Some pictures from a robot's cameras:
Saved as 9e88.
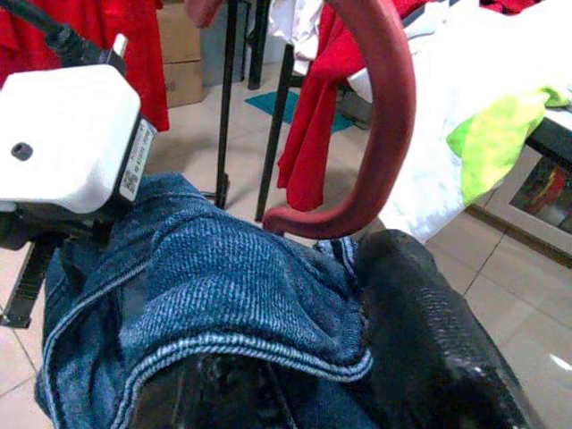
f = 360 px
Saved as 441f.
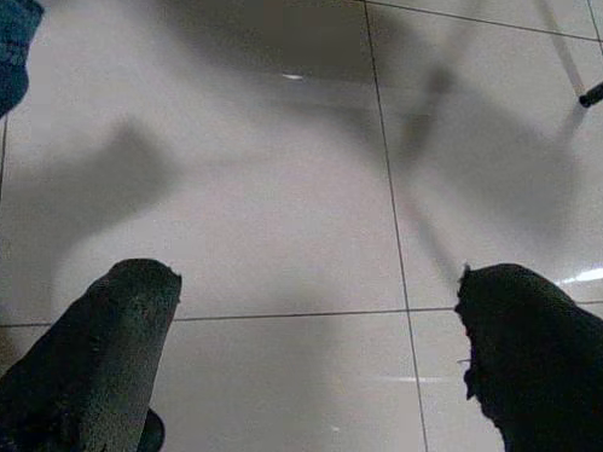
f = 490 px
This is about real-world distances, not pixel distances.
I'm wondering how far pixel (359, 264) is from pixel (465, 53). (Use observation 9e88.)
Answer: Approximately 11 inches.
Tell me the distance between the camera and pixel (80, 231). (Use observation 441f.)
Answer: It's 25 inches away.
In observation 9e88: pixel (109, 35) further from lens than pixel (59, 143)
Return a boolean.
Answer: True
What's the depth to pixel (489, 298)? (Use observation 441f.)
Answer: Depth: 4 inches.
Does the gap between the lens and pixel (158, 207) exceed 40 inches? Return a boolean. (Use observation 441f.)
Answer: False
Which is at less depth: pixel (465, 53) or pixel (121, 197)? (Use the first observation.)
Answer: Pixel (121, 197), it seems.
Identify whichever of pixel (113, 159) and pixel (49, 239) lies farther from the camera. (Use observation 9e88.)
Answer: Pixel (49, 239) is the farther one.
